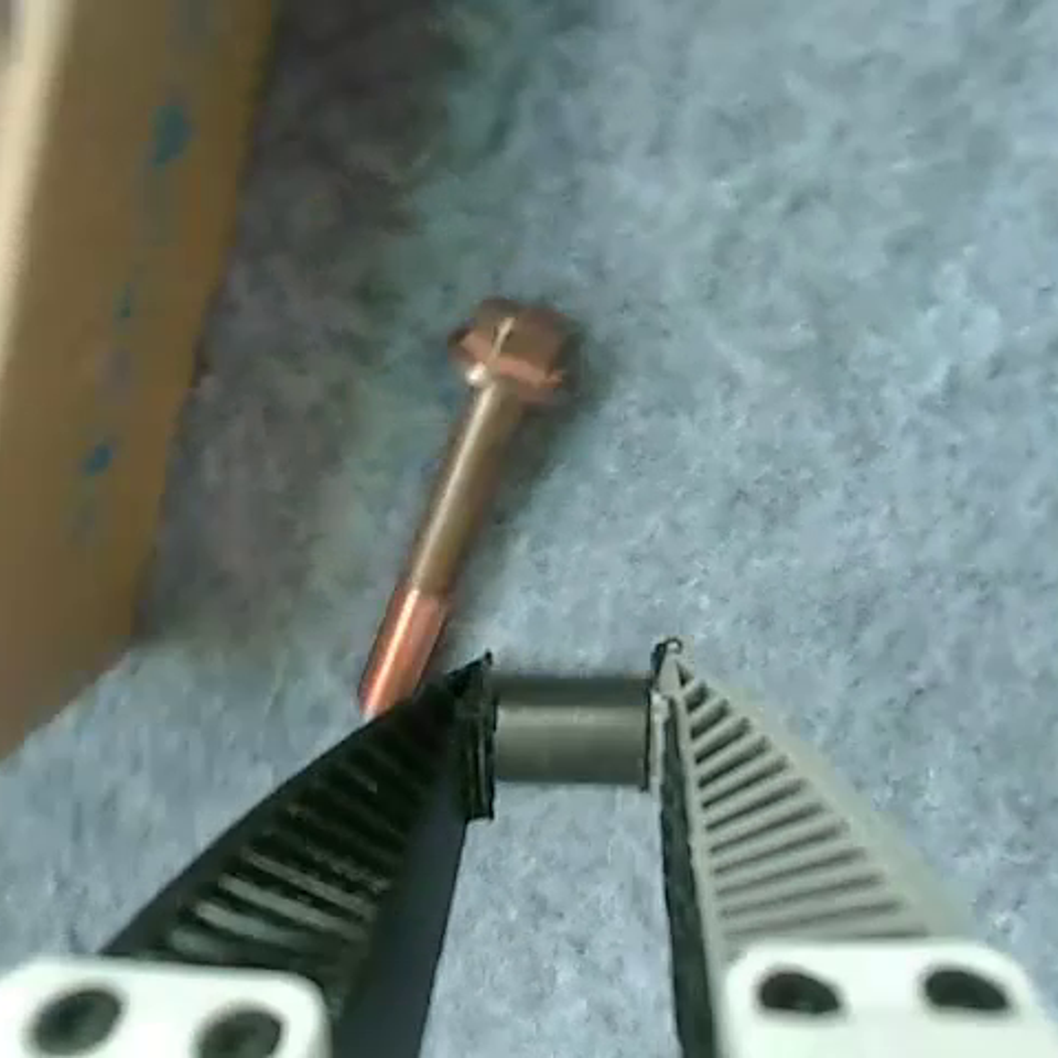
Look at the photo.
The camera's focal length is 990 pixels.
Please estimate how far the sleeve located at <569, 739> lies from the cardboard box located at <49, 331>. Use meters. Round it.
about 0.08 m
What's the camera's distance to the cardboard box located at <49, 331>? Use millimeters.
about 120 mm
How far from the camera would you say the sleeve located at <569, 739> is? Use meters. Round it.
about 0.12 m
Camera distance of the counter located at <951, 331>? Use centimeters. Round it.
about 14 cm
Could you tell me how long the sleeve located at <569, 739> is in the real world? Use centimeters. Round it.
about 2 cm
